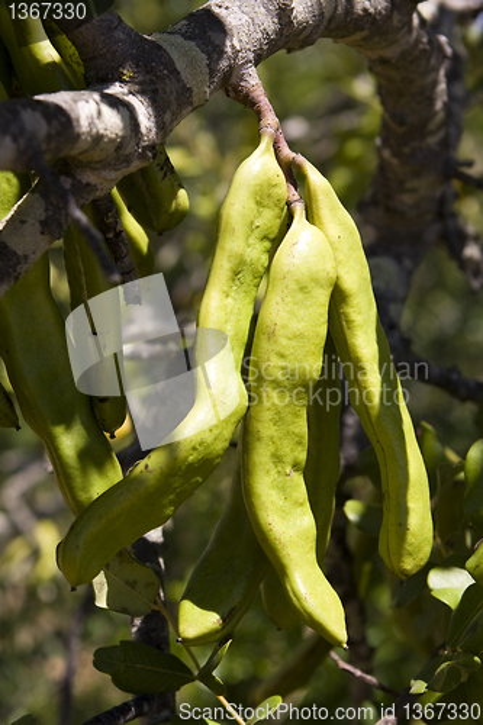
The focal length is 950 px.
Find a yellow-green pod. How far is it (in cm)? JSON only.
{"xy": [286, 422], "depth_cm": 30.6}
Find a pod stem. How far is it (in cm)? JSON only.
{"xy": [267, 121], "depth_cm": 32.7}
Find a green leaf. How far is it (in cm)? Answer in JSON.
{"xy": [142, 669], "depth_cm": 34.0}
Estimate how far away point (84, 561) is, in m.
0.28
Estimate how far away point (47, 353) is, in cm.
30.4
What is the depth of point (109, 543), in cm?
28.7
